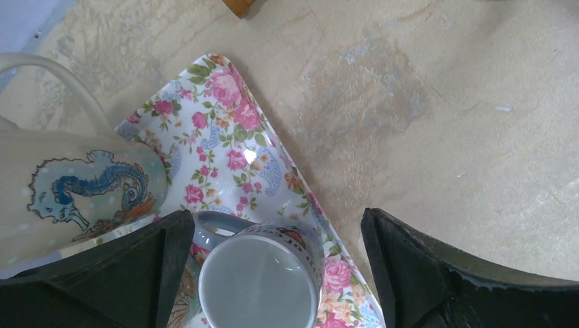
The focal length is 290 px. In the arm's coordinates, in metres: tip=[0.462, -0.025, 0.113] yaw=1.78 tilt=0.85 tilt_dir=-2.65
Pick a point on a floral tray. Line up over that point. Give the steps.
Floral tray: pixel (199, 122)
Where the gripper would land: (314, 197)
Offset right in the picture: about -0.106 m
Offset up in the picture: about 0.060 m
Picture right, in the arm's axes = (cos(yaw), sin(yaw)) = (cos(1.78), sin(1.78)) = (-0.208, 0.978)
Picture up, in the arm's axes = (-sin(yaw), cos(yaw)) = (-0.978, -0.208)
Move = offset right * picture right + offset up * picture up = -0.106 * (-0.208, 0.978) + 0.060 * (-0.978, -0.208) = (-0.037, -0.116) m
Target = tip + move = (0.462, -0.025) + (-0.037, -0.116) = (0.425, -0.141) m
Length of the move = sqrt((-0.037)^2 + (-0.116)^2) = 0.122 m
Lined up to begin with (within 0.02 m)? 0.122 >= 0.02, so no
